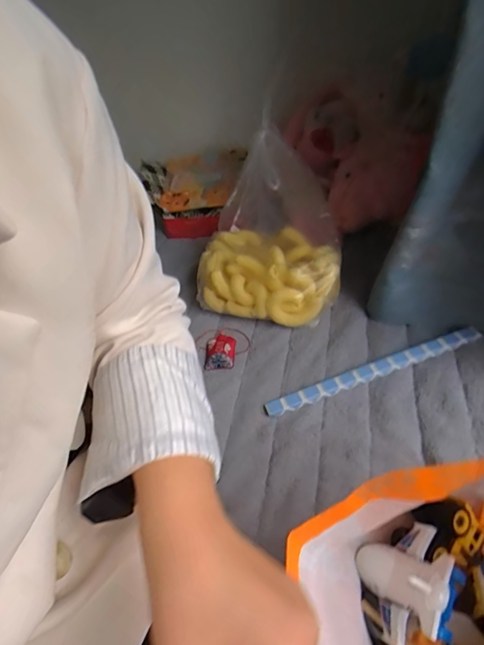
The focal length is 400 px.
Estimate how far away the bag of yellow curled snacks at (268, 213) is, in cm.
81.5
